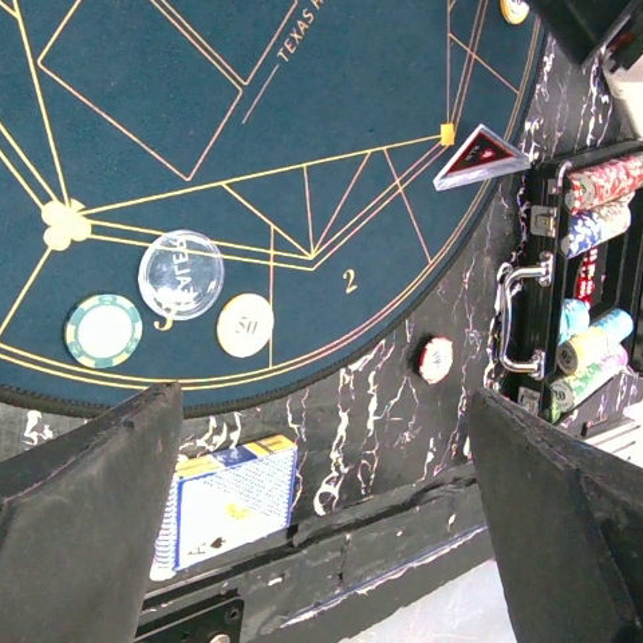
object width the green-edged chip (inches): 1.5
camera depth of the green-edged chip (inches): 11.7
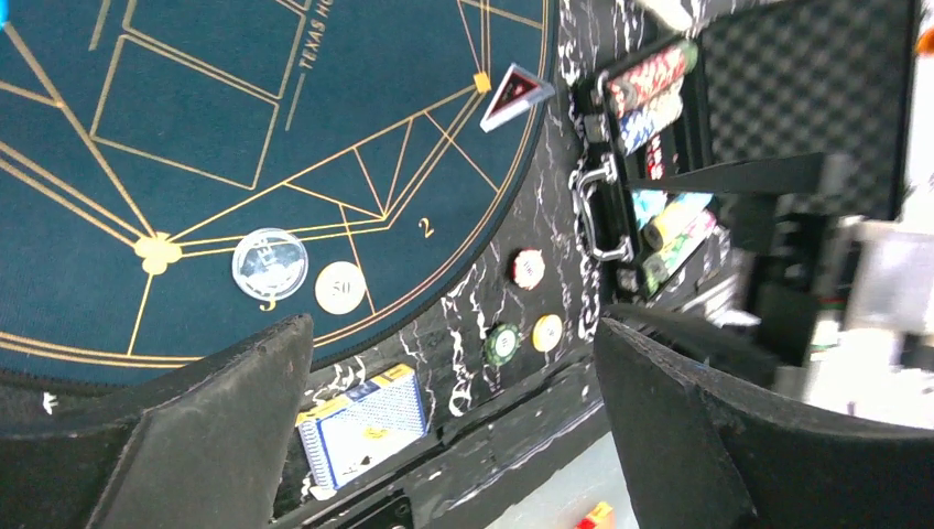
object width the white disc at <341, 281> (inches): 1.6
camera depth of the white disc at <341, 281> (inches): 14.3
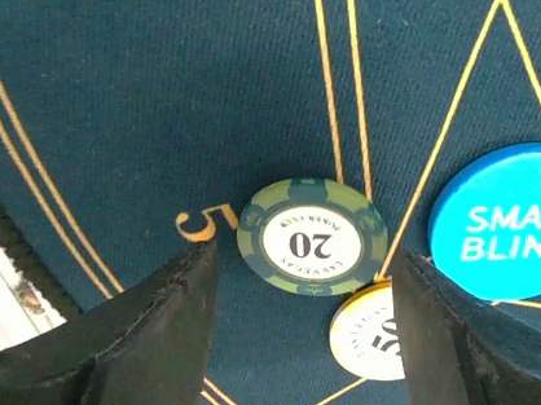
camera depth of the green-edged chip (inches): 5.7
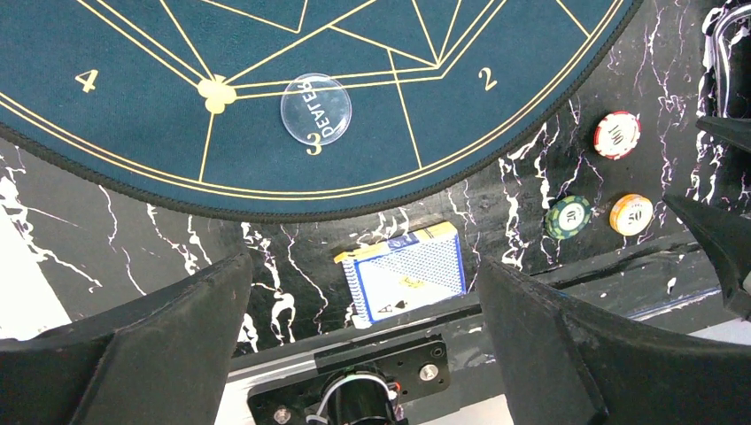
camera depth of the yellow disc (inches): 14.5
